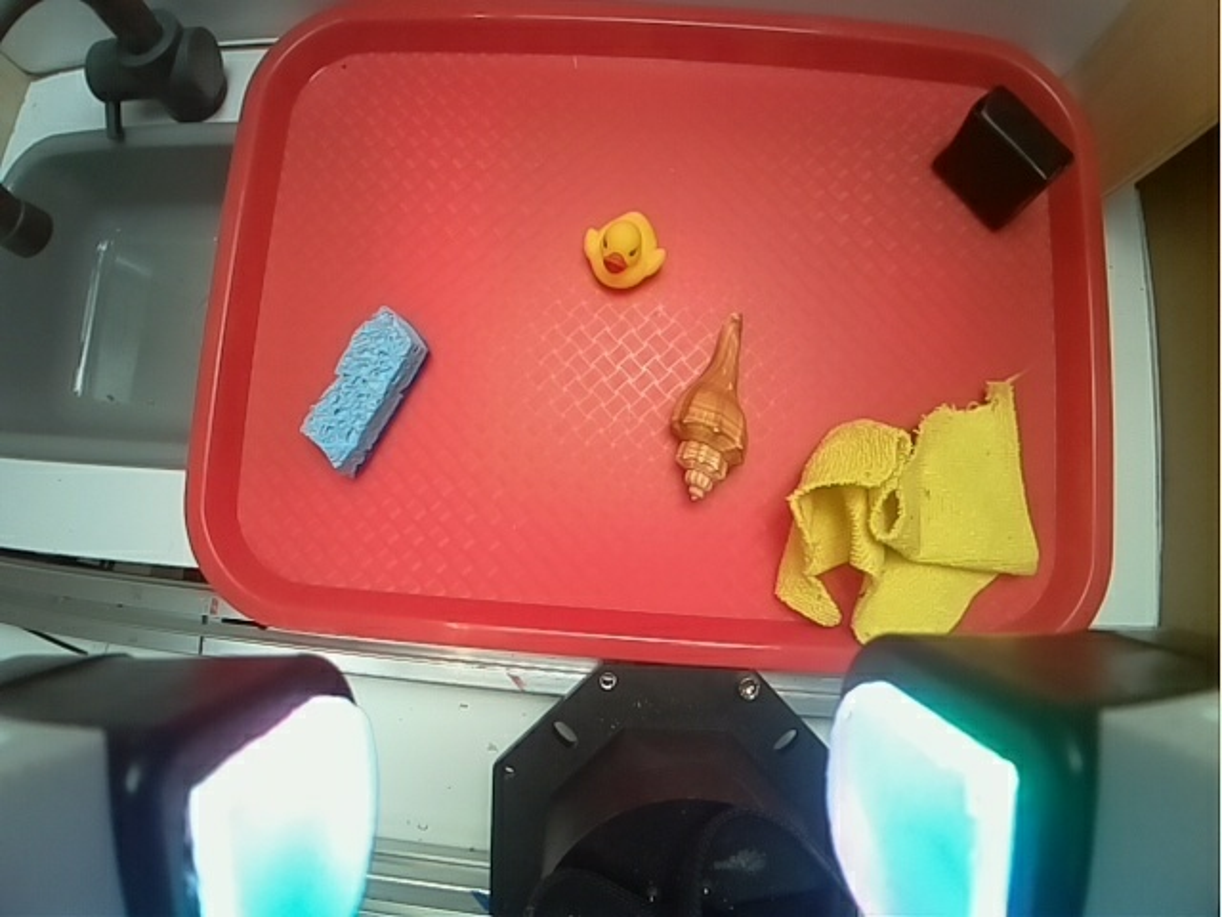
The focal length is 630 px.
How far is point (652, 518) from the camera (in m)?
0.289
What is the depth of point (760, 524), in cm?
28.7
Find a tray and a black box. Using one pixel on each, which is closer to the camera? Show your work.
Tray: pixel (270, 287), depth ≈ 30.8 cm
Black box: pixel (1003, 157), depth ≈ 25.8 cm
Depths: 25.8 < 30.8
Closer: black box
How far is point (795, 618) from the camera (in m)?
0.282
